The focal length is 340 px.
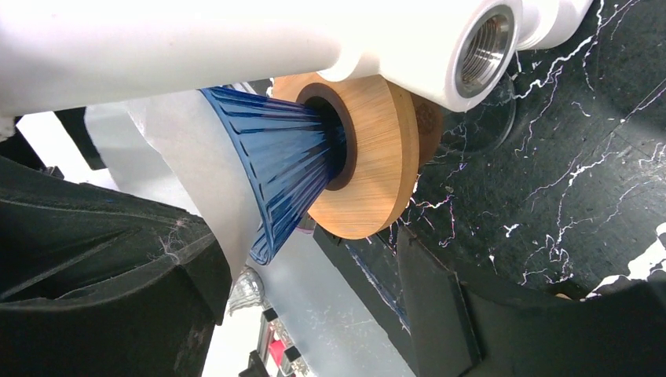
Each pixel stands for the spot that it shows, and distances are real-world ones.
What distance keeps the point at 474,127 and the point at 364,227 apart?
0.149 metres

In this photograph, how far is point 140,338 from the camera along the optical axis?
75mm

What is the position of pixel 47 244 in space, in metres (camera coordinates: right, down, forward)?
(-0.109, 0.020, 0.129)

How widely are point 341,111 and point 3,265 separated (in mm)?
148

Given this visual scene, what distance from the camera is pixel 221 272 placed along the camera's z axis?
12.9cm

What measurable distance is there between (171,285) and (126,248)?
0.071 m

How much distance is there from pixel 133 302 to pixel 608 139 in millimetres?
252

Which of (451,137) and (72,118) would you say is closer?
(72,118)

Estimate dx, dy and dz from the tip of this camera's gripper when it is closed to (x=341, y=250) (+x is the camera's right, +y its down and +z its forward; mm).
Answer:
(19, 66, 343)

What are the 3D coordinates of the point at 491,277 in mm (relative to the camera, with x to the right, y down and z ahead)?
(41, 22, 87)

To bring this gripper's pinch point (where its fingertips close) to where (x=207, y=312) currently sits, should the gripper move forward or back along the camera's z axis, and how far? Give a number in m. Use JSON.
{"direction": "back", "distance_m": 0.035}

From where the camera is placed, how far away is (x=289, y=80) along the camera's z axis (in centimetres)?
20.4

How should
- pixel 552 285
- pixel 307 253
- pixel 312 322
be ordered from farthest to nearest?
pixel 312 322
pixel 307 253
pixel 552 285

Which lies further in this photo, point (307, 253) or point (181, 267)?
point (307, 253)

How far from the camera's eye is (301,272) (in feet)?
2.090

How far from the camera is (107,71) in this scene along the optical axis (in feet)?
0.247

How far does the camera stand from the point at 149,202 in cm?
14.4

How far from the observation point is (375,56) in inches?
4.44

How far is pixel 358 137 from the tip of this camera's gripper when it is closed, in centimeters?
5.0

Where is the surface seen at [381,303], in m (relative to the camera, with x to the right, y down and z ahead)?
(0.063, 0.147, 0.448)

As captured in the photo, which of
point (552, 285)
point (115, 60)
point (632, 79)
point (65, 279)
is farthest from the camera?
point (552, 285)

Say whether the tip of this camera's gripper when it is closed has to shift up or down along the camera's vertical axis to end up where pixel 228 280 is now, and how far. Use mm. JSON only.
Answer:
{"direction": "down", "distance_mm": 18}

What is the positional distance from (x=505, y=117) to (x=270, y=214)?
202mm

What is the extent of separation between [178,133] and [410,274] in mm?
97

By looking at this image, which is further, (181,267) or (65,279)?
(65,279)

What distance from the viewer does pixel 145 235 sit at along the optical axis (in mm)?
144

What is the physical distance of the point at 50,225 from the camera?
0.125 metres
